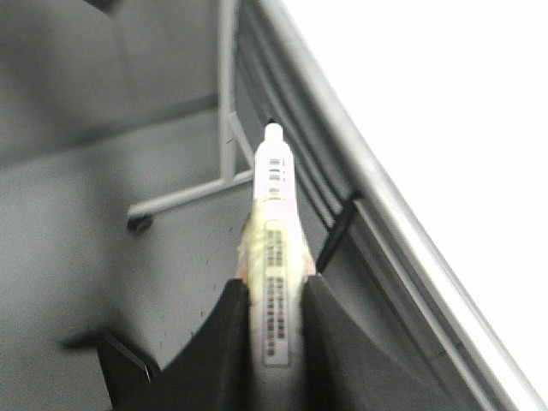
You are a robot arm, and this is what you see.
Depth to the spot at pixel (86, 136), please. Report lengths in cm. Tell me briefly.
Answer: 125.4 cm or so.
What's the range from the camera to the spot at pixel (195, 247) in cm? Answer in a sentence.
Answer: That's 117.9 cm.
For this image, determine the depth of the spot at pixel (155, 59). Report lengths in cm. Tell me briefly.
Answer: Depth: 111.8 cm.
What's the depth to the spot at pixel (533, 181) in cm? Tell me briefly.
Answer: Approximately 28.3 cm.
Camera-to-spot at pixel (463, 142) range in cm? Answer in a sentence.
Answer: I'd say 31.5 cm.
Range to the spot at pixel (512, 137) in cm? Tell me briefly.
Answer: 29.3 cm from the camera.
